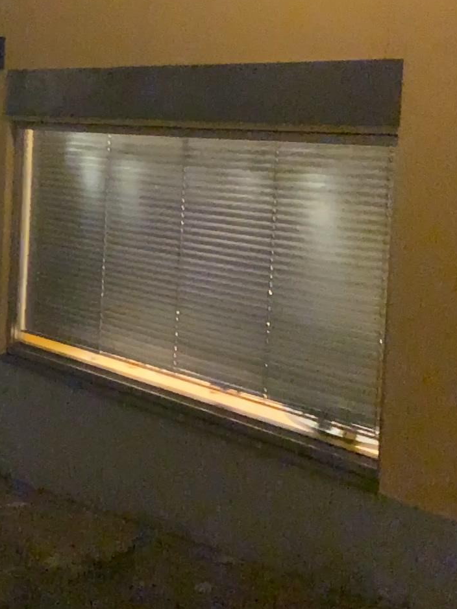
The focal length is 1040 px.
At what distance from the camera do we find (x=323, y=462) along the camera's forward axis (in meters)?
4.85

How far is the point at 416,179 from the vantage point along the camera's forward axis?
428 cm

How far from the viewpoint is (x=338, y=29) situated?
4.52 metres

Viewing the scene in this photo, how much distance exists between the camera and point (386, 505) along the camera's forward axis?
4.51m

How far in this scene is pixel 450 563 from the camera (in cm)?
430

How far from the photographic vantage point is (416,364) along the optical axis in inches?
171

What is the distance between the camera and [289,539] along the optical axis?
4.95m

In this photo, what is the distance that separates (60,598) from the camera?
4.42m
